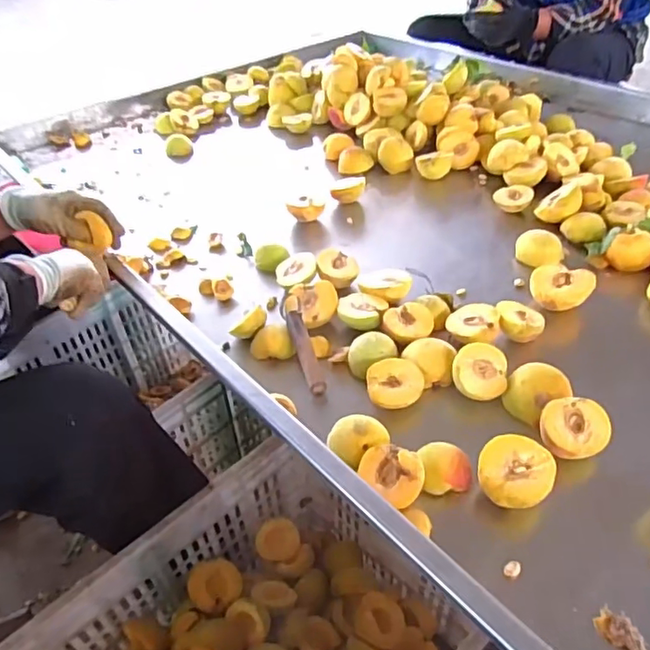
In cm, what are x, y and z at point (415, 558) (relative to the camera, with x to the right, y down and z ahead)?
(7.1, 18.5, 41.5)

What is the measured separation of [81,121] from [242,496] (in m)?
1.067

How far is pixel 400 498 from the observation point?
1.616 feet

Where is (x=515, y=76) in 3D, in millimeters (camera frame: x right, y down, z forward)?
(464, -593, 1454)

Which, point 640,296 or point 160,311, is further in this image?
point 640,296

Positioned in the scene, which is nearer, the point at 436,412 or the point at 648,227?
the point at 436,412

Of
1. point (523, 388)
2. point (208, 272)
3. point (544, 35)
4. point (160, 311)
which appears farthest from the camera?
point (544, 35)

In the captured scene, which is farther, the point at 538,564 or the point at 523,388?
the point at 523,388

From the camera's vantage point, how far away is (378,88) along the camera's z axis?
1237 mm

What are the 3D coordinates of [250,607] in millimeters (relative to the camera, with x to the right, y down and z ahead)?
(-93, 356, 655)

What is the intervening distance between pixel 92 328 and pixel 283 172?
0.484 m

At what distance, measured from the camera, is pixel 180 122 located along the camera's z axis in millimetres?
1324

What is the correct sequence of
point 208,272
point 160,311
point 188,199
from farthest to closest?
point 188,199 > point 208,272 > point 160,311

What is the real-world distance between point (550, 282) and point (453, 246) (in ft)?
0.690

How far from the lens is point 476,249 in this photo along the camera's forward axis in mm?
881

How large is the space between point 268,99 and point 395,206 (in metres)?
0.550

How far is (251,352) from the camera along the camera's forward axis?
70.6 centimetres

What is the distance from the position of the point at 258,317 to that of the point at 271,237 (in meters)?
0.312

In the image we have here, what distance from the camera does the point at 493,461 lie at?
497 mm

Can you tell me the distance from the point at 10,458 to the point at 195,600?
0.290 m

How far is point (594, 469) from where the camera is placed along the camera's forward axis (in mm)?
552

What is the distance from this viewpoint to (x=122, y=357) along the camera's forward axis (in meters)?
1.166

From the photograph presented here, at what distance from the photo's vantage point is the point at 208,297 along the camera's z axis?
81.8cm
